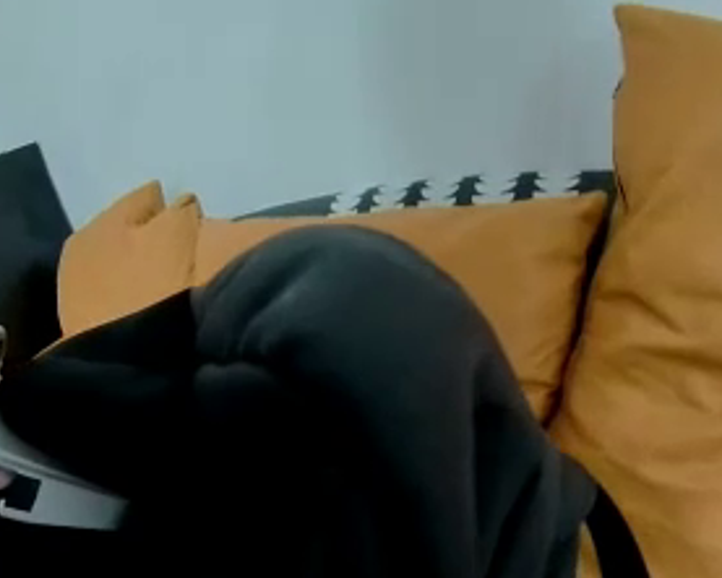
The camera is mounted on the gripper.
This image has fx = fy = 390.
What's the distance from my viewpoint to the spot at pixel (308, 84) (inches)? Somewhere near 21.7 in.
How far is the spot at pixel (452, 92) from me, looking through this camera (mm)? About 457 mm.
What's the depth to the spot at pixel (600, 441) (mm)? 240 mm or so.
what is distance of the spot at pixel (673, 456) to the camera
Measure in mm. Its depth is about 194 mm.
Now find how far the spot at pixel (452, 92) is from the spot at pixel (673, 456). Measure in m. About 0.437 m apart.
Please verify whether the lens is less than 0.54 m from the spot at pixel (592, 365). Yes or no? Yes.
